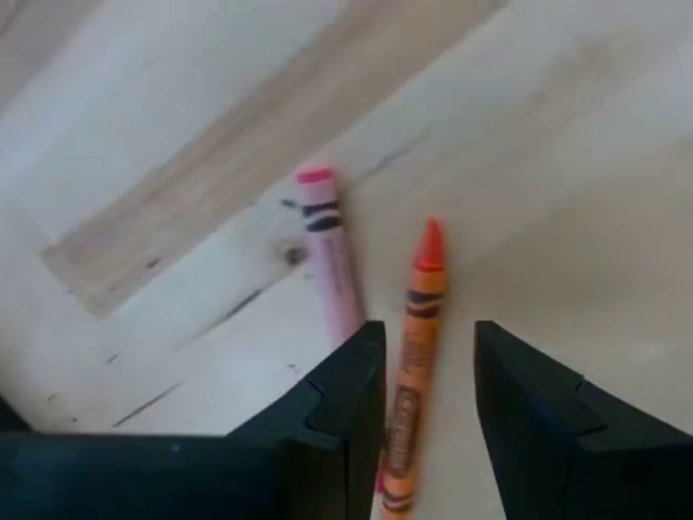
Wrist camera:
<question>From the pink crayon seen at (328, 247), is the gripper toward the right or left edge of the image?</question>
<answer>right</answer>
<question>From the orange crayon seen at (417, 347), which vertical direction in the image leads to the pink crayon seen at (328, 247)? Say up or down.</question>
<answer>up</answer>
